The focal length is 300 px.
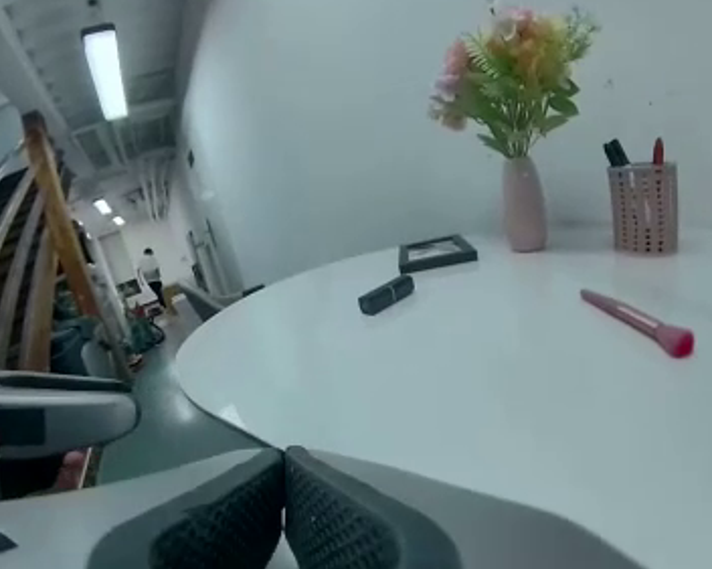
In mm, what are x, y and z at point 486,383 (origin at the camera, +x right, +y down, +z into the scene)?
(87, 63, 195)

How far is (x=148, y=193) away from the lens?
3.555 m

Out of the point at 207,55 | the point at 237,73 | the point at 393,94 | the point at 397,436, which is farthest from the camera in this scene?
the point at 207,55

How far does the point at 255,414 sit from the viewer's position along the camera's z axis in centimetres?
21.0

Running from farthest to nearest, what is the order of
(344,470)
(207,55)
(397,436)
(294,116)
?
(207,55), (294,116), (397,436), (344,470)

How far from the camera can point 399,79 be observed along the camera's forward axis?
67.9cm

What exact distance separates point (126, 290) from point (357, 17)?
4.225 m

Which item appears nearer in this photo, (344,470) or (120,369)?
(344,470)

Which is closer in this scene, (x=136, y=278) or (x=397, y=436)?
(x=397, y=436)

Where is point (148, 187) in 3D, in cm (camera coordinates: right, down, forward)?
(-282.5, -140.8, 354.3)

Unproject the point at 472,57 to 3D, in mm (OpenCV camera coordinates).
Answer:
(158, -282, 342)

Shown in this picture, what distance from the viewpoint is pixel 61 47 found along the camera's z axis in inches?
49.61

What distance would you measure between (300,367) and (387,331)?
0.305 feet

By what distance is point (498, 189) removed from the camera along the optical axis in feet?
1.971

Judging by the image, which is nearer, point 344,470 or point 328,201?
point 344,470

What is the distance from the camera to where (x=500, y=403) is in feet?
0.573

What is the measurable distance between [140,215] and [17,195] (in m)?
2.858

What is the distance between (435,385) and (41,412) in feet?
0.756

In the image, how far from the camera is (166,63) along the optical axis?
214.9 cm

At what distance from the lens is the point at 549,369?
0.629ft

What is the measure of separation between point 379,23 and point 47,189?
2548mm

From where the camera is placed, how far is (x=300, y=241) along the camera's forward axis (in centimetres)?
140.6

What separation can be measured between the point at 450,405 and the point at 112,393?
0.198 m
